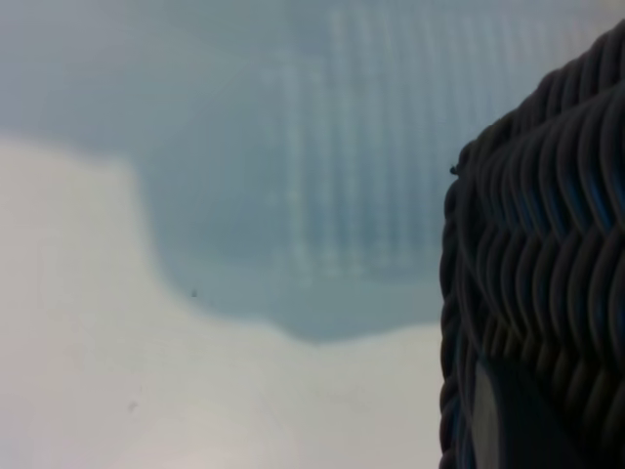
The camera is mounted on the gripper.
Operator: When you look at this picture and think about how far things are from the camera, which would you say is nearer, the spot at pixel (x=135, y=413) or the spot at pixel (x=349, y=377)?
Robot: The spot at pixel (x=135, y=413).
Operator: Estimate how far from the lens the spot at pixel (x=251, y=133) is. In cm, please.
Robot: 20.2 cm.
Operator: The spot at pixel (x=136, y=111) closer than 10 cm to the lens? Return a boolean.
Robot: False
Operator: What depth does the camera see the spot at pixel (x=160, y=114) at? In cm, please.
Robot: 18.8 cm.
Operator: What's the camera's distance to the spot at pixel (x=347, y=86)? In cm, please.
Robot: 21.6 cm.
